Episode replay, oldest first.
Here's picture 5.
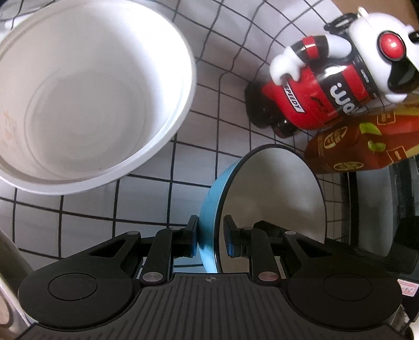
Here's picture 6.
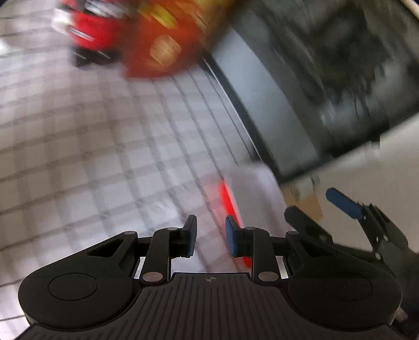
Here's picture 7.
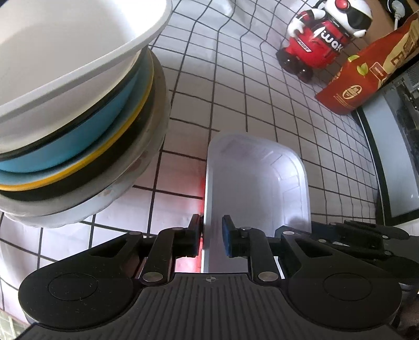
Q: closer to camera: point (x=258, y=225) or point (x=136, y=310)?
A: Point (x=136, y=310).
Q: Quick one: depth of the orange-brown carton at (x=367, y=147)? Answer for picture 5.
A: Roughly 18.4cm.
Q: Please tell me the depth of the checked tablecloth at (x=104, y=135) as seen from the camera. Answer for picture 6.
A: Roughly 23.0cm.
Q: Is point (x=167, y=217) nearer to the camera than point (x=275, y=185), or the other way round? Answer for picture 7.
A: Point (x=167, y=217).
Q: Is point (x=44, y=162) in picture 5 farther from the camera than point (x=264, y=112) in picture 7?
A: Nope.
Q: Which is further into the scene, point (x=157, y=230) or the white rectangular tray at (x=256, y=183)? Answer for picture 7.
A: The white rectangular tray at (x=256, y=183).
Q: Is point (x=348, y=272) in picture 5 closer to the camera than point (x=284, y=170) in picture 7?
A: Yep.
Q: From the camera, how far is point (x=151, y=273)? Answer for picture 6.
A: Roughly 6.1cm.
